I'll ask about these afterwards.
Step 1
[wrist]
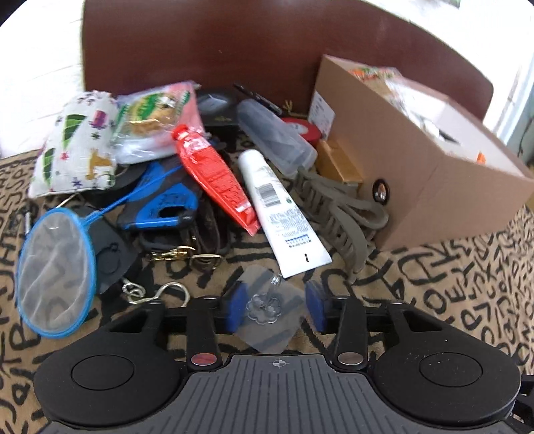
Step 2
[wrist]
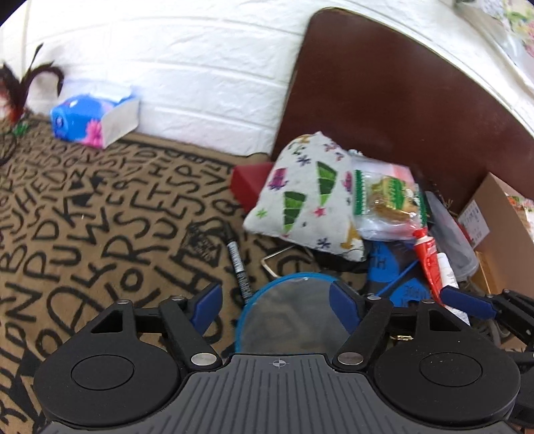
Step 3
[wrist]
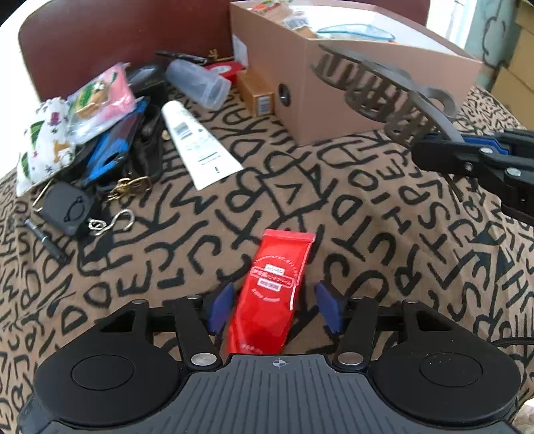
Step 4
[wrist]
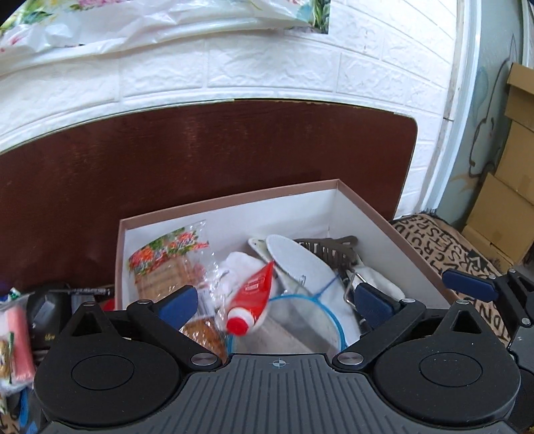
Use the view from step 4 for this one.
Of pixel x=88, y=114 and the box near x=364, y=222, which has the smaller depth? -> pixel x=88, y=114
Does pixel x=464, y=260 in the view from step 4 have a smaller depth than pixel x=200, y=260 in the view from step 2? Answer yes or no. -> no
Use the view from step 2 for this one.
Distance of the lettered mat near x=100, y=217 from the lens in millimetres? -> 209 mm
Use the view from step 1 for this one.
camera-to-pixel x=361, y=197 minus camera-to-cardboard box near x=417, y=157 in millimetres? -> 83 mm
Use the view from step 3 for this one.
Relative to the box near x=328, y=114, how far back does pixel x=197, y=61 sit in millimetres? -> 94 mm
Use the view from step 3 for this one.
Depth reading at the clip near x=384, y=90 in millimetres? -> 114 mm
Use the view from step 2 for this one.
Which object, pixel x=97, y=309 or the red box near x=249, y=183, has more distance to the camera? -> the red box near x=249, y=183
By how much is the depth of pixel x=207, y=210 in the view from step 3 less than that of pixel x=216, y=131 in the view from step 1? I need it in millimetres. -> 63 mm
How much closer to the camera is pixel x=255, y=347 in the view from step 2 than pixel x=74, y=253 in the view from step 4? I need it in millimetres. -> 78 mm
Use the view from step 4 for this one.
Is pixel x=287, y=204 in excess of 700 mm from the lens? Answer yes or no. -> no
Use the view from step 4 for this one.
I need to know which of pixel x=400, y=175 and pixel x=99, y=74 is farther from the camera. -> pixel x=400, y=175
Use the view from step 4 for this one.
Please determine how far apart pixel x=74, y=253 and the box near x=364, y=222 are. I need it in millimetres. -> 391 mm
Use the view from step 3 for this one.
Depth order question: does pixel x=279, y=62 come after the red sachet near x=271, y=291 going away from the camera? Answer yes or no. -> yes
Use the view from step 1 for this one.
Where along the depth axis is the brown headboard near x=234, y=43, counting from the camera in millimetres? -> 272 mm
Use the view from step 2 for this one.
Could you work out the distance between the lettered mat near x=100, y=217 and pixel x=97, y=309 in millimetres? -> 103 mm
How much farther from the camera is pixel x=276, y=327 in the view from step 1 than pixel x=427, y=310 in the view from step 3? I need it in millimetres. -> 78 mm
